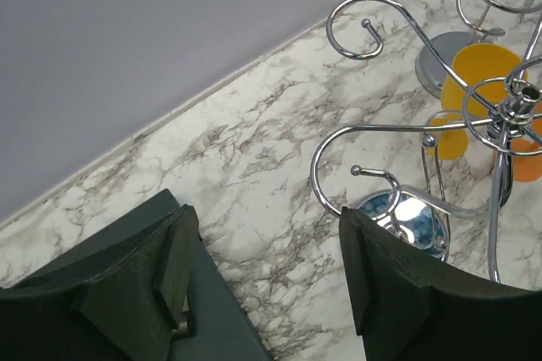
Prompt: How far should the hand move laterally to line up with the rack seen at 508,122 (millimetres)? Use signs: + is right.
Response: 139

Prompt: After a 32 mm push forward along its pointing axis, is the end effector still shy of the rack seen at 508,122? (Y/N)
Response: Y

